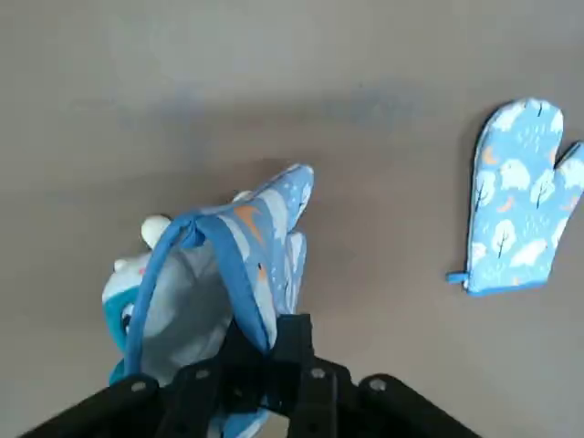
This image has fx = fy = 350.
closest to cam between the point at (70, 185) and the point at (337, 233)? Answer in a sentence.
Comparing how far the point at (70, 185) and the point at (337, 233) are from the camera, the nearer is the point at (70, 185).
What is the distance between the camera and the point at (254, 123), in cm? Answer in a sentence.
The camera sees the point at (254, 123) at a depth of 37.8 cm.
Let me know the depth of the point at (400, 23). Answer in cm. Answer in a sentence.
The point at (400, 23) appears at a camera distance of 36.2 cm.
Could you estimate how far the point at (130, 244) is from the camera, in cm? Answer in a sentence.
The camera is separated from the point at (130, 244) by 40.7 cm.
